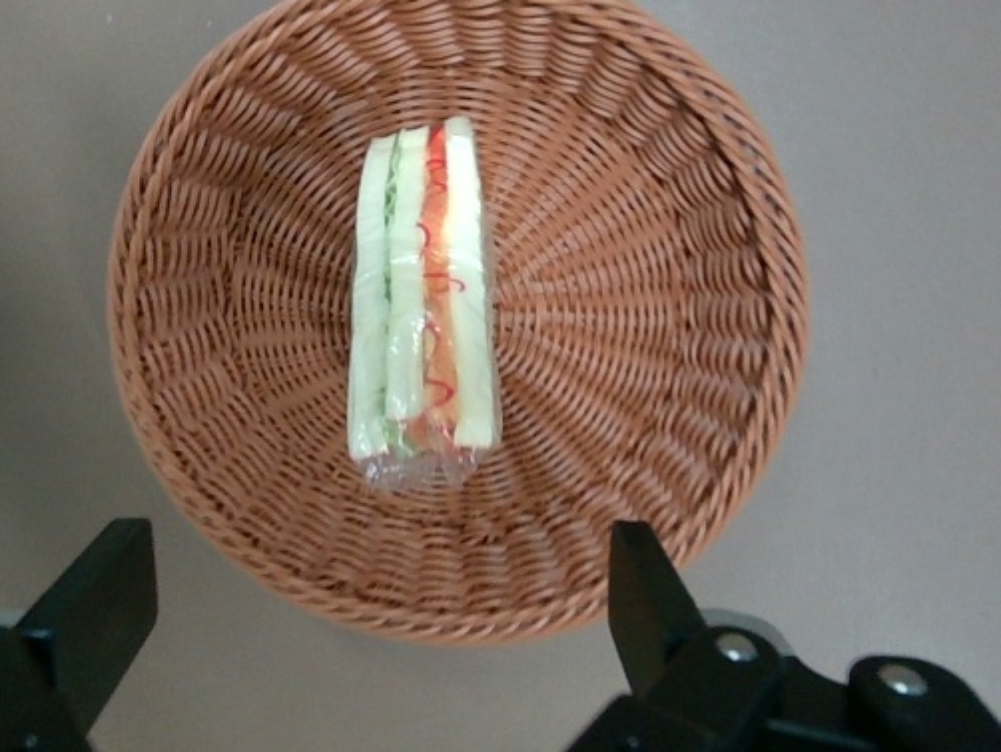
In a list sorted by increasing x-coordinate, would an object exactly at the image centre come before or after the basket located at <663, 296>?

before

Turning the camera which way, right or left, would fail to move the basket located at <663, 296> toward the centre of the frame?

left

